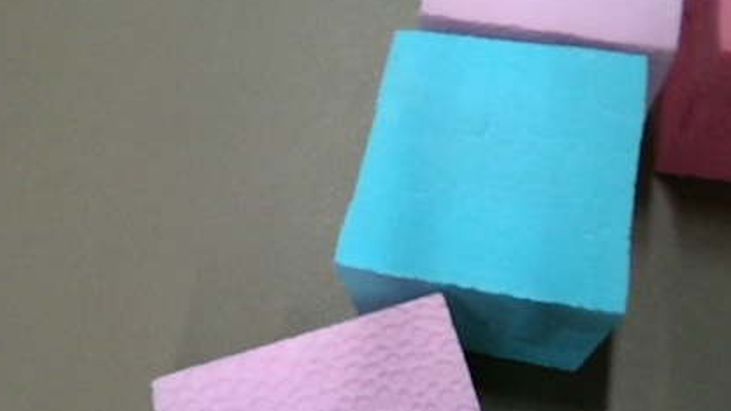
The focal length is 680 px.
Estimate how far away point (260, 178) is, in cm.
21.6
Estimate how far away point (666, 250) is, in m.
0.194
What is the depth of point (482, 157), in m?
0.146
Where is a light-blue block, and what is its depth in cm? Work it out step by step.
Position in the image: (496, 194)
Endpoints: (357, 181), (631, 215)
Apparent size = sqrt((631 - 357)^2 + (215 - 181)^2) = 276 px
Real size: about 5.7 cm
Distance from the camera = focal length * real size / apparent size = 680 * 5.7 / 276 = 14.0 cm
